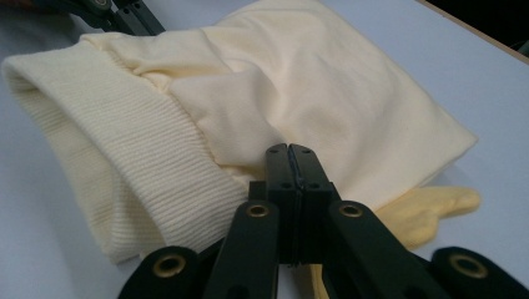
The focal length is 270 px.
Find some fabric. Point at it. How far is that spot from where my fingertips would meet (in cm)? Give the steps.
Where the fingertips would meet: at (285, 165), depth ≈ 11.2 cm
Fabric: at (162, 110), depth ≈ 8.8 cm
Forward = object depth - fingertip depth = 8.8 - 11.2 = -2.4 cm
Right of the fingertips ≈ -4.2 cm
Down from the fingertips ≈ -1.9 cm
Total distance = √(forward² + right² + down²) = √((-2.4)² + (-4.2)² + (-1.9)²) = 5.2 cm
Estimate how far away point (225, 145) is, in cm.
8.7
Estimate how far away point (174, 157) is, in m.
0.081
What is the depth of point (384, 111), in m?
0.138
